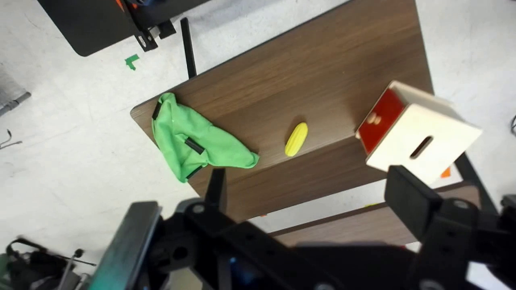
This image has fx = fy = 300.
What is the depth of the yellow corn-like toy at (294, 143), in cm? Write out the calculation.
Real size: about 8.7 cm
Edge pixels: (288, 156), (305, 122)
Size in the image = sqrt((305 - 288)^2 + (156 - 122)^2) = 38 px
Depth = focal length * real size / size in the image = 300 * 8.7 / 38 = 68.7 cm
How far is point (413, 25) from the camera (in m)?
0.514
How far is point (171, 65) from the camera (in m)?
1.308
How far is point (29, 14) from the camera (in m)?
1.237
